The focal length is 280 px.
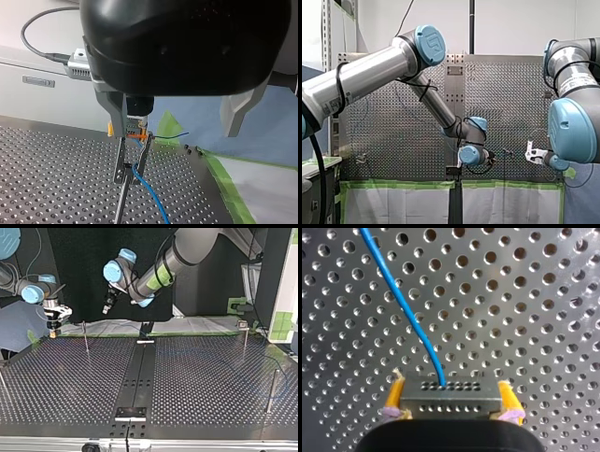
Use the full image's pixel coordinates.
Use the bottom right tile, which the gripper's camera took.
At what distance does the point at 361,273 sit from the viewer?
219 millimetres

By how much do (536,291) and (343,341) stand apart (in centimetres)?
16.7

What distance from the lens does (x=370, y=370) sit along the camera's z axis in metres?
0.260

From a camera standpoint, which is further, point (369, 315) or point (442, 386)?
point (369, 315)

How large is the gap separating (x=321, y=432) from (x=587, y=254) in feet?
1.017

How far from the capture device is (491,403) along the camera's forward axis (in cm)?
12.4

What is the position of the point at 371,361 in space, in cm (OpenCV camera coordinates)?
(-7.3, 2.0, 25.5)

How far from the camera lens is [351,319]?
0.239m

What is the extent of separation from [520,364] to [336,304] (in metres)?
0.162

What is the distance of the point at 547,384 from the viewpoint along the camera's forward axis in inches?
9.90

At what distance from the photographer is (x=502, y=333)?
0.231 metres

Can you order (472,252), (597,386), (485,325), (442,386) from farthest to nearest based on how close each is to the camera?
1. (597,386)
2. (485,325)
3. (472,252)
4. (442,386)

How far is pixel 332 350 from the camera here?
0.830 ft

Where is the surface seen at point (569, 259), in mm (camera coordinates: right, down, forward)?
(82, -56, 199)

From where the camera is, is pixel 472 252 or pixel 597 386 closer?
pixel 472 252

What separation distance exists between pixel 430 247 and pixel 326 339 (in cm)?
12.5

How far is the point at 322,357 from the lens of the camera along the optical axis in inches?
10.15

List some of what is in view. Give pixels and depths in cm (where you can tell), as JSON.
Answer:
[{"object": "blue cable", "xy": [402, 305]}, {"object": "grey connector", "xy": [449, 401], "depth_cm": 12.6}]
